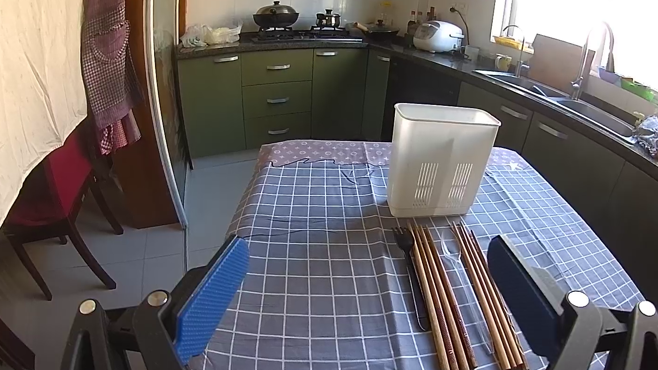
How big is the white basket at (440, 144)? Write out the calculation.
Actual span ~ 16.5 cm
Opposite edges: (438, 215), (448, 106)
Span in pixels = sqrt((448 - 438)**2 + (215 - 106)**2) = 109 px
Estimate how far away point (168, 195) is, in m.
1.139
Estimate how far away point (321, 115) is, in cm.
201.6
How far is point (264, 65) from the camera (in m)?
1.642
